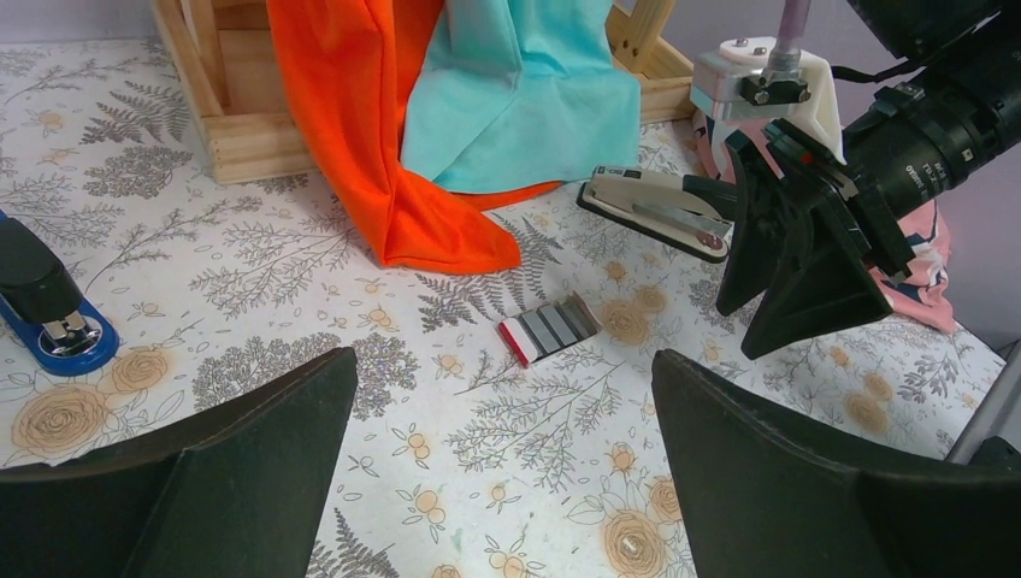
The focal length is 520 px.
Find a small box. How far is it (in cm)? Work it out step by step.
Location: (550, 328)
Edge pixels: (540, 307), (559, 351)
Size in the image = sqrt((559 - 540)^2 + (351 - 307)^2) = 48 px
Physical size: about 3.8 cm
Distance from the camera = focal length * physical size / size in the image = 520 * 3.8 / 48 = 41.2 cm
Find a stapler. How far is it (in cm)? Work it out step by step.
Location: (678, 210)
Edge pixels: (648, 235), (673, 175)
Size in the image = sqrt((673 - 648)^2 + (235 - 175)^2) = 65 px
Physical size: about 6.0 cm
Distance from the camera = focal length * physical size / size in the image = 520 * 6.0 / 65 = 48.0 cm
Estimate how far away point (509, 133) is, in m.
0.475
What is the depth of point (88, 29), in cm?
46.5
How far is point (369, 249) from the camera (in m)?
0.398
